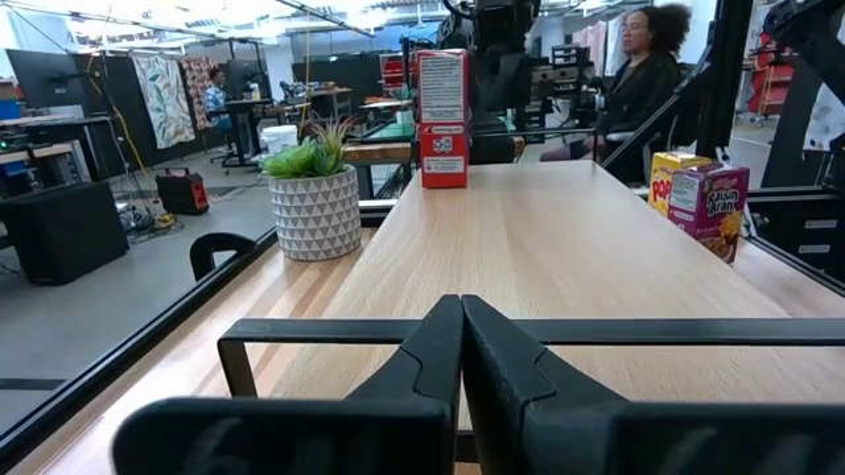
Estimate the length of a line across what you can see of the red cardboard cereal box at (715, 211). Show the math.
Real span ≈ 8.7 cm
Edge pixels: (669, 203), (742, 216)
Span in pixels = √((742 − 669)² + (216 − 203)²) = 74 px
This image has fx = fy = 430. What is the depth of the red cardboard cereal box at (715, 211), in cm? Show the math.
Depth = focal length × real span ÷ span in pixels = 430 × 8.7 ÷ 74 = 50.6 cm
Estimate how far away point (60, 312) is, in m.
2.601
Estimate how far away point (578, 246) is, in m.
0.255
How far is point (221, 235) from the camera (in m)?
0.660
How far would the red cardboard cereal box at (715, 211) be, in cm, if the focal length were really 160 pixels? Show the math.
Depth = focal length × real span ÷ span in pixels = 160 × 8.7 ÷ 74 = 18.8 cm
